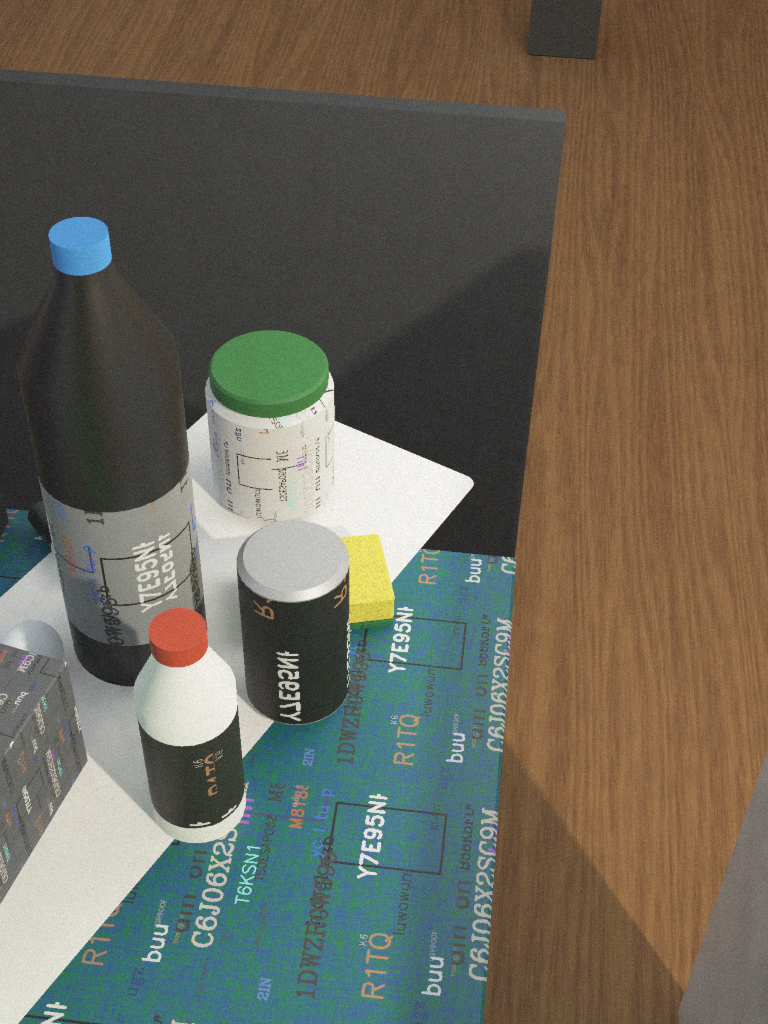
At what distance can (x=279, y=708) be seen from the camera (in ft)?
2.839

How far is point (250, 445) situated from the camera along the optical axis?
95.5 centimetres

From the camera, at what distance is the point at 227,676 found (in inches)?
29.77

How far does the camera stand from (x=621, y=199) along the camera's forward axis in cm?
254.5

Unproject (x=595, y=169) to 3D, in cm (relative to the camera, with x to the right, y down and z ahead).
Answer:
(39.5, -64.0, 262.0)

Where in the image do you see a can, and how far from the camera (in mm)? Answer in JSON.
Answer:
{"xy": [295, 620], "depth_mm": 807}

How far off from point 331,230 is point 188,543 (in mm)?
469

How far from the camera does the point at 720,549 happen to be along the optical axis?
1903 mm

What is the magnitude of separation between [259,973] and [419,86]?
2.367 metres

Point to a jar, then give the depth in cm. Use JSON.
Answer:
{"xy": [271, 425], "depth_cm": 94.3}

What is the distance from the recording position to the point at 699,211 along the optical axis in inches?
99.23

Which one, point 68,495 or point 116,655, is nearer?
point 68,495

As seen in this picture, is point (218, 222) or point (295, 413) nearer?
point (295, 413)

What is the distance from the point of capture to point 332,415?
3.220 feet

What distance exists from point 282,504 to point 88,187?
410 mm

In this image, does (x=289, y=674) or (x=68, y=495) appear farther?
(x=289, y=674)

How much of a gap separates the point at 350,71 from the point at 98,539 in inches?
89.57

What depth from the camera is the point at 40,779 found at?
0.796 m

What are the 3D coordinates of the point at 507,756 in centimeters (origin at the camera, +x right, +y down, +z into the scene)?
(14.5, 28.7, 164.9)
